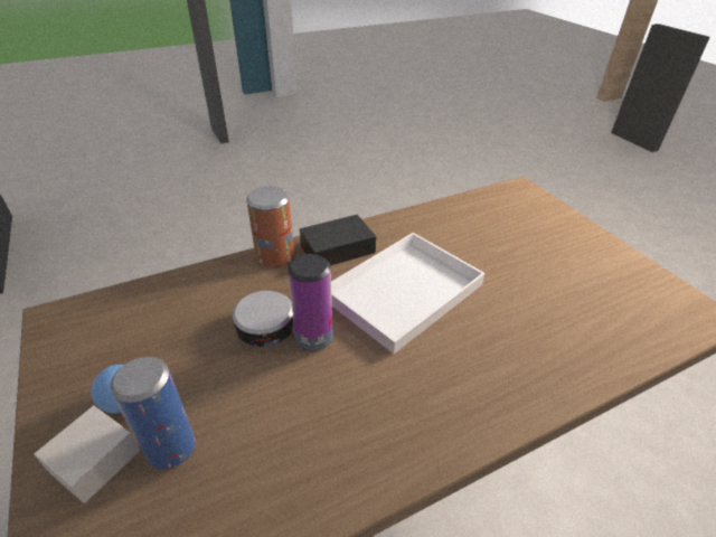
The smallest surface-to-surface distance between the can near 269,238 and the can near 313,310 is 5.5 inches.
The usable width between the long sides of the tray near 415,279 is 5.7 inches.
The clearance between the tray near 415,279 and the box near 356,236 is 1.0 inches.
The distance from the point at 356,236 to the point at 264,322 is 9.2 inches.
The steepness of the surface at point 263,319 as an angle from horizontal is 0°.
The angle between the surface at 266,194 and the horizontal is 0°.
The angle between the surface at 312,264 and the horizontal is 0°.
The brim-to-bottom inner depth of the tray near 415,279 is 0.9 inches.
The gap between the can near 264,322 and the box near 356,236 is 3.9 inches.
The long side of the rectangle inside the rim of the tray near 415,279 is 8.0 inches.
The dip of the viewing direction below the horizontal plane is 40°.
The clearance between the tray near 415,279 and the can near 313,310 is 1.4 inches.
